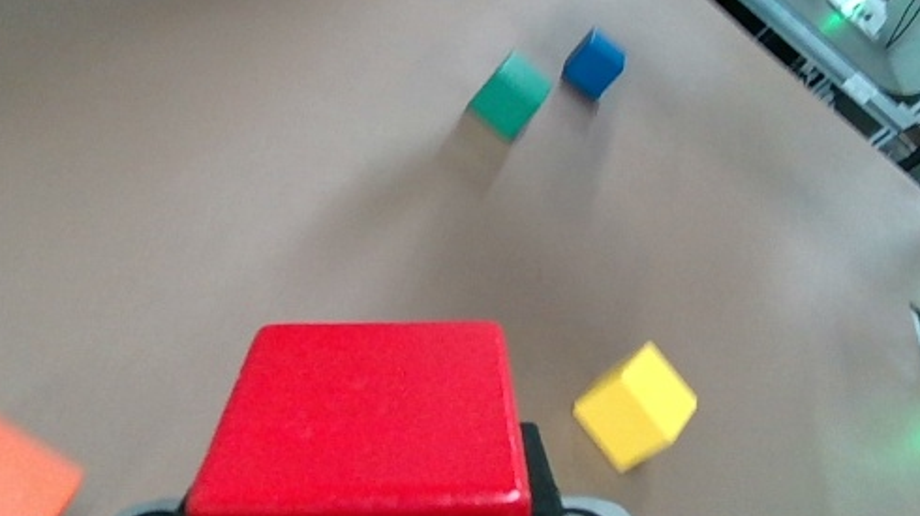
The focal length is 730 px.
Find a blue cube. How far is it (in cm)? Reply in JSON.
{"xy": [592, 64], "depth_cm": 81.8}
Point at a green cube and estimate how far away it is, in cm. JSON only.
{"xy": [511, 94], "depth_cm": 64.6}
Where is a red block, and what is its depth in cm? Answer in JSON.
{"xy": [363, 451], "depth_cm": 10.9}
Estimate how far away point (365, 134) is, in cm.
54.9
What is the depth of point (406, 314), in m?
0.451
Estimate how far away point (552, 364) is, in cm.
49.5
